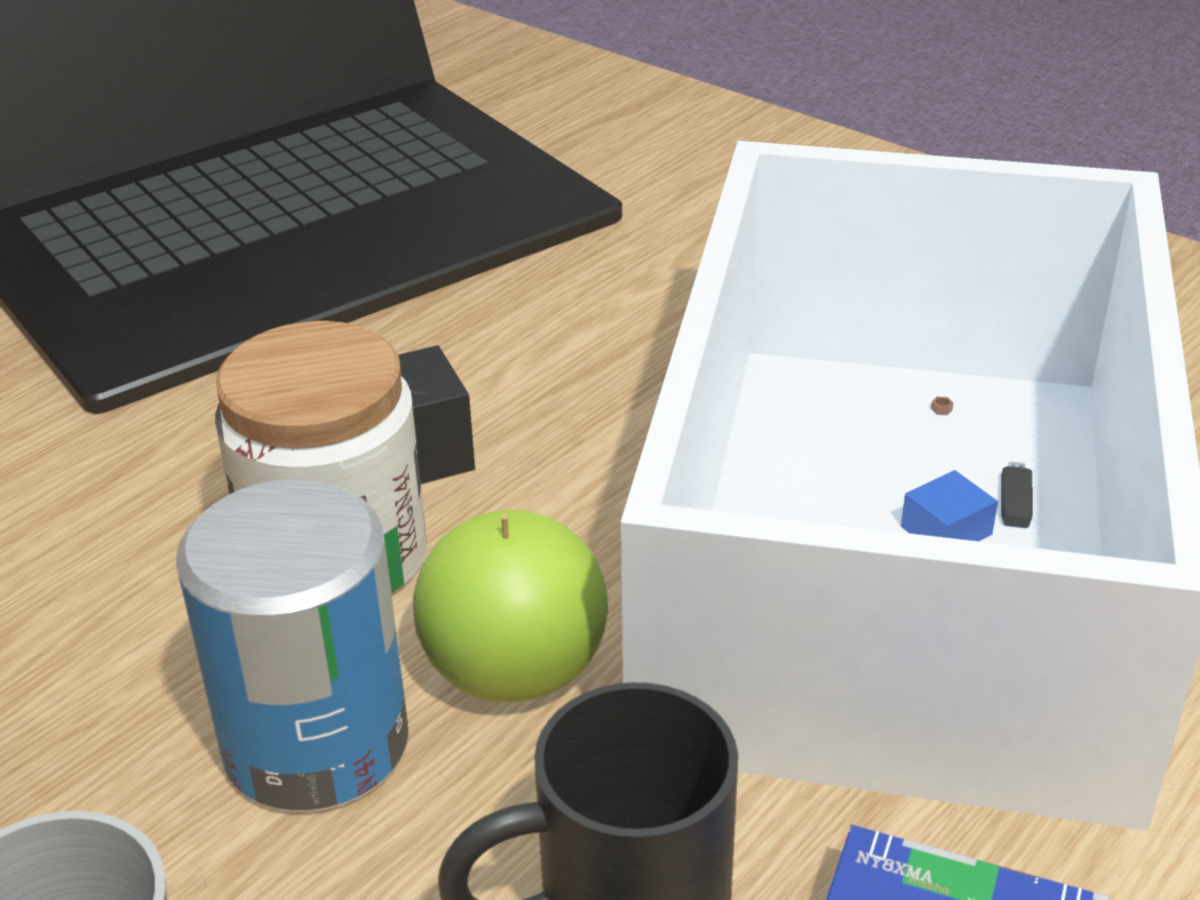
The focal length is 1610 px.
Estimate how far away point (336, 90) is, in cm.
108.6
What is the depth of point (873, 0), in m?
3.502
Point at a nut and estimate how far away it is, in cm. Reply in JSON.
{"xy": [942, 405], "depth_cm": 81.7}
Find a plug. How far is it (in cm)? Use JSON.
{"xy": [1016, 495], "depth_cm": 74.8}
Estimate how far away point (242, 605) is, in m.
0.553
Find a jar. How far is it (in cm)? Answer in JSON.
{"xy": [326, 424], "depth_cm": 64.6}
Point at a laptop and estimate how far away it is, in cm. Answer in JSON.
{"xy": [243, 180], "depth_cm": 100.5}
